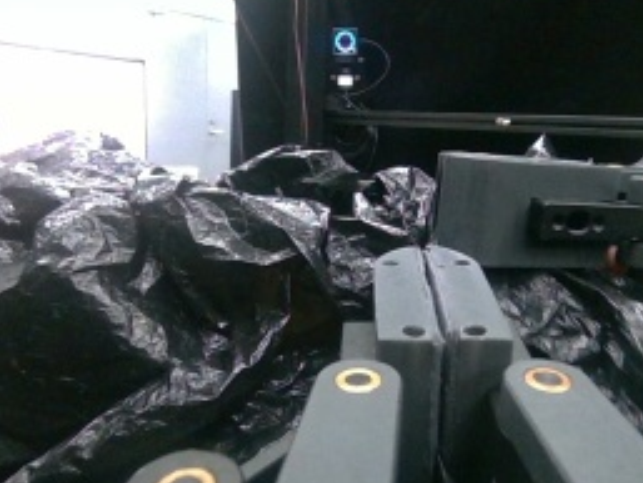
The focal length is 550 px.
**How much extra distance from the camera does the point at <404, 113> have compared with the point at <308, 276>? Use a full sentence.**
Seen from the camera, the point at <404, 113> lies further off than the point at <308, 276> by about 127.1 cm.

**Compute the depth of the point at <464, 3> in camera coordinates. Use a full sentence.**
The point at <464, 3> has a depth from the camera of 124.7 cm.

**Guess how far the point at <419, 56> is from the lens. Use a full sentence.**
The image puts the point at <419, 56> at a depth of 138.0 cm.

**how far is it the point at <308, 276> to the point at <404, 113>
Use a full sentence.**
From the point at <308, 276> to the point at <404, 113> it is 133.2 cm.

**Which is more close to camera, the point at <531, 51> or the point at <8, 311>? Use a full sentence.**
Measured from the camera, the closer of the point at <531, 51> and the point at <8, 311> is the point at <8, 311>.

**From the camera, how far is the point at <576, 419>? Use a full sentence.**
The estimated depth of the point at <576, 419> from the camera is 6.1 cm.

